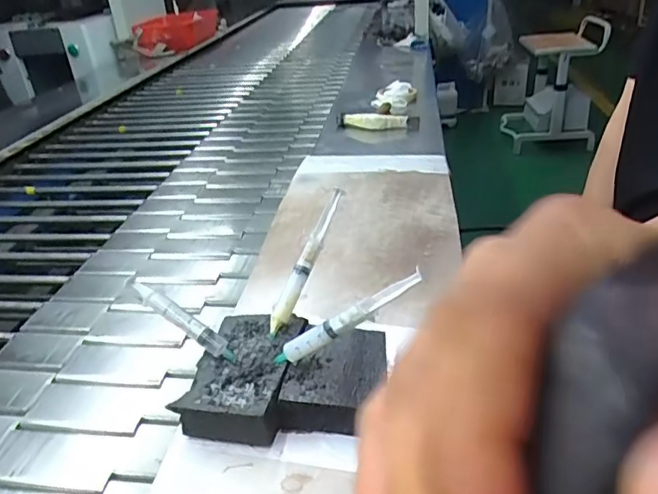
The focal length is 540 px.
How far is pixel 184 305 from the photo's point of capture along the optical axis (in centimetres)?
70.7

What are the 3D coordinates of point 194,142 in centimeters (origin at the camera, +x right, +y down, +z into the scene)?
(-32.0, -24.9, 129.5)

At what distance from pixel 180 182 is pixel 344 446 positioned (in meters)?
0.783

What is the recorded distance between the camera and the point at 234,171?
112.4 centimetres

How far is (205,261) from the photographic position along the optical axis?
0.799 meters

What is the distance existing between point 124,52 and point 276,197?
1602mm

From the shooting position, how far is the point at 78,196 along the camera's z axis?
1083 millimetres

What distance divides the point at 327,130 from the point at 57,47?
56.74 inches

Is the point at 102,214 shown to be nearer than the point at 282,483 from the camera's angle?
No

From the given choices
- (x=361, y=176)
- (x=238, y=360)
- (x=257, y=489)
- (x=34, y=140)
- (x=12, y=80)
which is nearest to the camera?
(x=257, y=489)

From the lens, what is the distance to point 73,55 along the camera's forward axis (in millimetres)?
2044

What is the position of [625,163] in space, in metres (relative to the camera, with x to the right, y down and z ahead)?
(0.464, -0.130, 0.851)

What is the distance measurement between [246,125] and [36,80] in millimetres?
1285

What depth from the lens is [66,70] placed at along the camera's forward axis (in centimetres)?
209.4

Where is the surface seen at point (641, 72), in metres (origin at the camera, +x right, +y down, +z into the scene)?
(0.471, -0.264, 0.821)

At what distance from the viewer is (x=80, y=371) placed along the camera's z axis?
605 millimetres

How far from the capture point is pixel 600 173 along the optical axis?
952 millimetres

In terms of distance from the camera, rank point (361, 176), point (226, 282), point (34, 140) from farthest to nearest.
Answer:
point (34, 140)
point (361, 176)
point (226, 282)

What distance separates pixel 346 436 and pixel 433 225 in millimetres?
368

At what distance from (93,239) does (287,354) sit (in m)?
0.575

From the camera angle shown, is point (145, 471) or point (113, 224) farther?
point (113, 224)

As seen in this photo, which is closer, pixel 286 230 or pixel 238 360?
pixel 238 360

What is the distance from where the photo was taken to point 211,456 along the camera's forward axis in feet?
1.399
